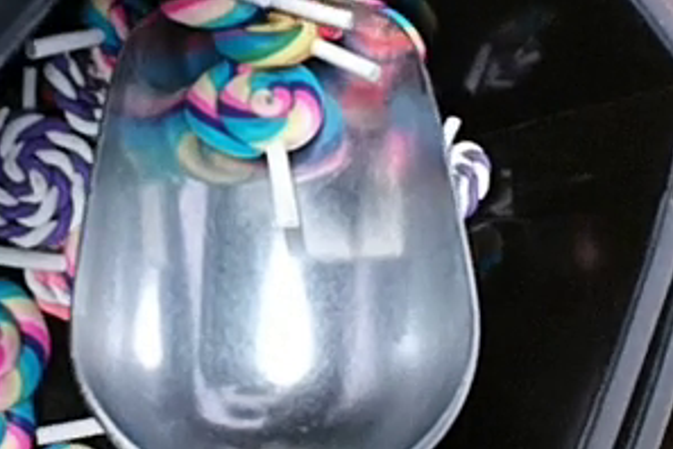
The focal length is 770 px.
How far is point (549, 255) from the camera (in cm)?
15.1
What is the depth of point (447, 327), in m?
0.106
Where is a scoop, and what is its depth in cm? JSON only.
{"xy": [275, 368], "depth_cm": 10.9}
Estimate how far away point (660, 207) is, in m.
0.132
